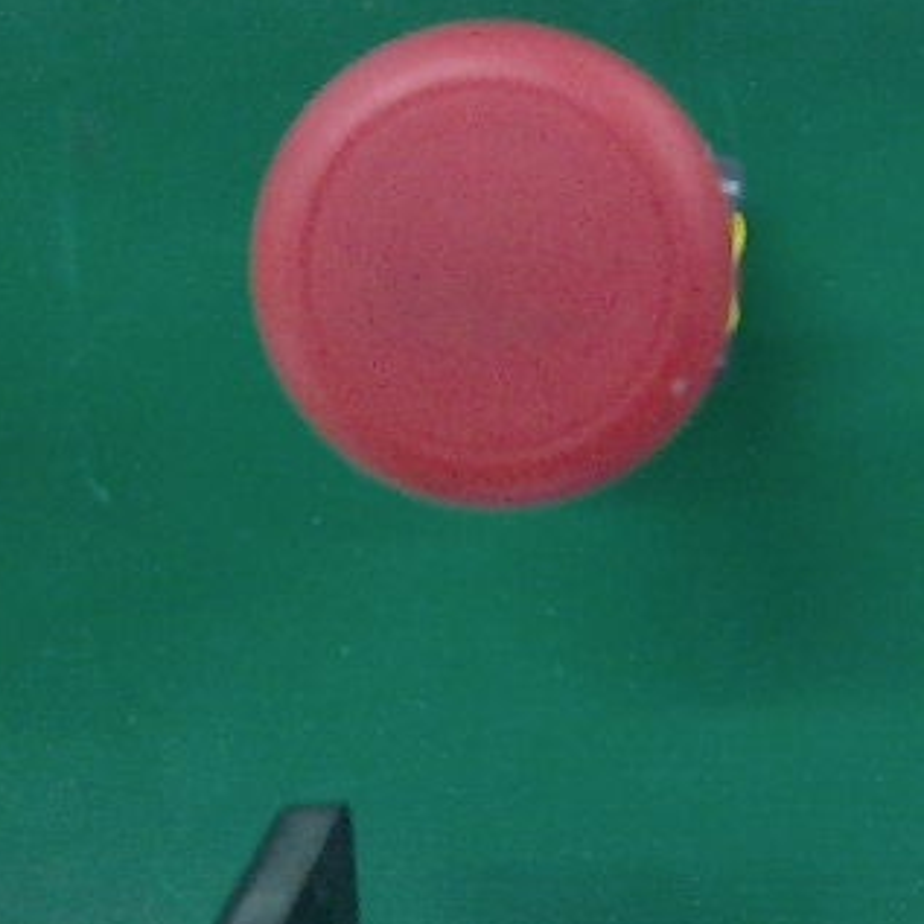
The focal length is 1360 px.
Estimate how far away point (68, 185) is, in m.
0.174
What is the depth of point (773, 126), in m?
0.174
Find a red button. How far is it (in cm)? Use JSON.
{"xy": [494, 278], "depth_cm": 13.4}
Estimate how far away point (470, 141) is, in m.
0.133
